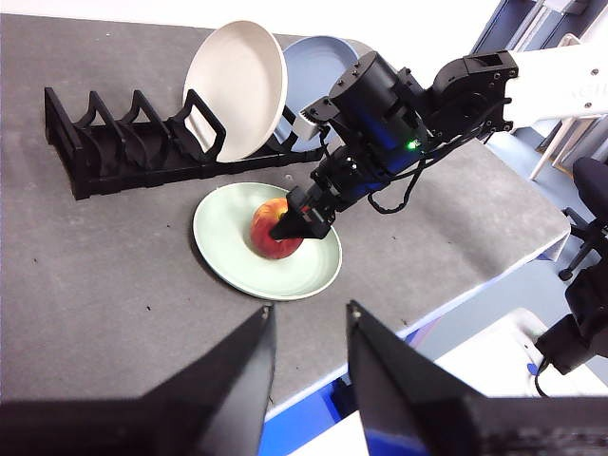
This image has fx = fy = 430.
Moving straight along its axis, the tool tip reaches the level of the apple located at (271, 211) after 383 millimeters.
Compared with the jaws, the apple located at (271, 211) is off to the left.
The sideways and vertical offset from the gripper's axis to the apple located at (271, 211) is 49 millimeters to the left and 92 millimeters down.
